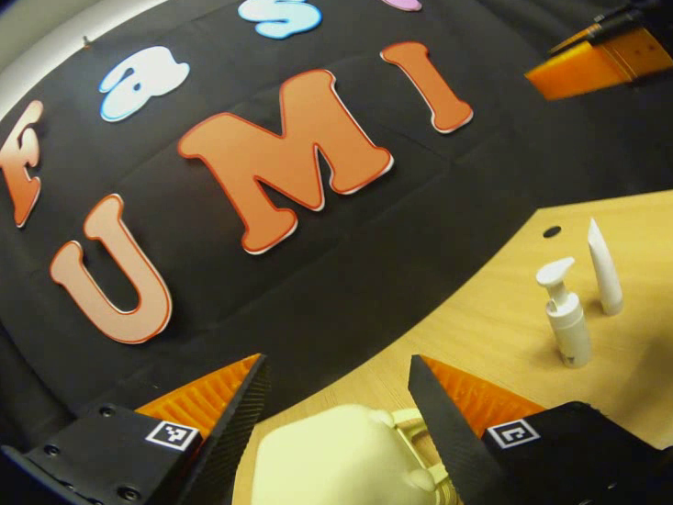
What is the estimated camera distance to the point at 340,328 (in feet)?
1.02

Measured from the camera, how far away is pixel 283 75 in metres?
0.29

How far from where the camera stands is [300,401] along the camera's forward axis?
1.016 ft

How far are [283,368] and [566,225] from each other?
0.39 meters

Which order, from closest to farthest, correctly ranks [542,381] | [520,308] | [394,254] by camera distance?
[542,381] < [520,308] < [394,254]

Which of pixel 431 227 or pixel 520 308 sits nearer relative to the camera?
pixel 520 308

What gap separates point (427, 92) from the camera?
12.97 inches

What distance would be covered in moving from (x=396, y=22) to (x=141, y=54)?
39.5 cm

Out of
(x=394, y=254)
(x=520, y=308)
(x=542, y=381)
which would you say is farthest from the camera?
(x=394, y=254)

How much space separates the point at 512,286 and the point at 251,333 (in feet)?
0.91

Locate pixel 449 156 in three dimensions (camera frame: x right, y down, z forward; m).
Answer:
(0.143, -0.136, 0.333)

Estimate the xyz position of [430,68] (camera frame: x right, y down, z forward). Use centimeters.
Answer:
(13.8, -30.3, 33.4)

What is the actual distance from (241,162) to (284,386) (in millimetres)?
281

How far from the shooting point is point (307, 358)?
0.30 m

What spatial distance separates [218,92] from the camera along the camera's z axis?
26.8 centimetres

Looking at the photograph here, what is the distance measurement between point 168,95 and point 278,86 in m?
0.13

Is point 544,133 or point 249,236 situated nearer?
point 249,236

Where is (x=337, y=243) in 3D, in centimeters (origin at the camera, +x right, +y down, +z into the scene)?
(0.1, -1.0, 29.8)

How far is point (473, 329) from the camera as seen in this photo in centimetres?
25.5

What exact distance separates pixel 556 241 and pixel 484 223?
104mm

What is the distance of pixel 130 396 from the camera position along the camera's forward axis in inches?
10.11

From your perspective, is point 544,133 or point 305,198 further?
point 544,133

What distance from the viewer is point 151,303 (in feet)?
0.83
